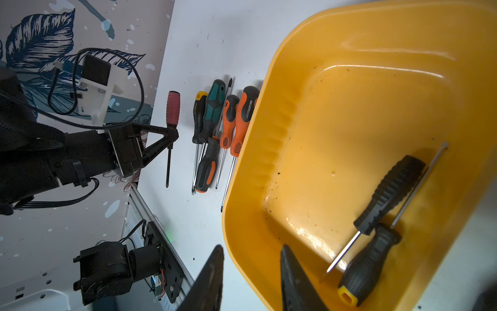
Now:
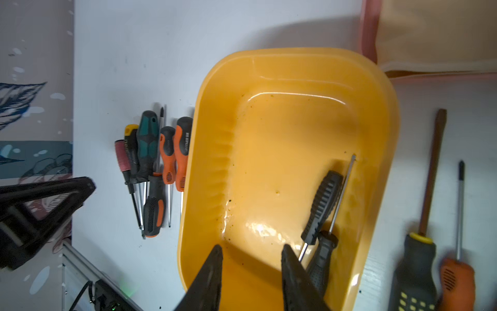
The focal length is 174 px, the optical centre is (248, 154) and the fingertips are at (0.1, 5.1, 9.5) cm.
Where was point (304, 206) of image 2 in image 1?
[364, 192]
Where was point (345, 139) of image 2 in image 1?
[436, 122]
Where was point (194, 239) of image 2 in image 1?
[237, 202]
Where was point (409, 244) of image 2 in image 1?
out of view
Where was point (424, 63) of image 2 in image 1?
out of view
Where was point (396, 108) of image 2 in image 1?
out of view
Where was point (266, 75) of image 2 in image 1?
[350, 41]
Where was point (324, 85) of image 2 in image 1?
[422, 56]
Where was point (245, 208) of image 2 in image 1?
[294, 184]
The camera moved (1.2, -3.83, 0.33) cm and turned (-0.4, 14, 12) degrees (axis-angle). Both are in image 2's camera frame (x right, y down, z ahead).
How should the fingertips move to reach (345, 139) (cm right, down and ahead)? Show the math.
Match in image 1: (436, 122)
Lens distortion: small
Corrected for the turn = (436, 122) rotated by (0.4, -14, -12) degrees = (354, 99)
Parallax in y = 99 - 139 = -40 px
Pixels from centre = 99 - 154 = -55 px
Depth = (focal length * move down - pixels from centre * move ahead) / parallax = (174 * (-3.83) - (-55) * 0.33) / (-40) = (-666.42 - (-18.15)) / (-40) = -648.27 / (-40) = 16.2 cm
Right of the camera = (x - centre x) * depth / focal length = (345 - 248) * 16.2 / 174 = 9.0 cm
Down from the camera = (y - centre y) * depth / focal length = (139 - 154) * 16.2 / 174 = -1.4 cm
From the fingertips = (right, down, depth) - fingertips = (9.0, -1.4, 16.2) - (0.1, 5.1, 9.5) = (8.9, -6.5, 6.7) cm
If I closed now, would that point be between the fingertips? no
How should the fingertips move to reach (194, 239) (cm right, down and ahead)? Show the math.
Match in image 1: (237, 202)
Lens distortion: small, but non-square pixels can throw off triangulation
Depth ~ 19.7 cm
Right of the camera ~ -6.2 cm
Down from the camera ~ 9.0 cm
From the fingertips = (right, down, depth) - fingertips = (-6.2, 9.0, 19.7) - (0.1, 5.1, 9.5) = (-6.3, 3.9, 10.2) cm
If I closed now, would that point be between the fingertips? no
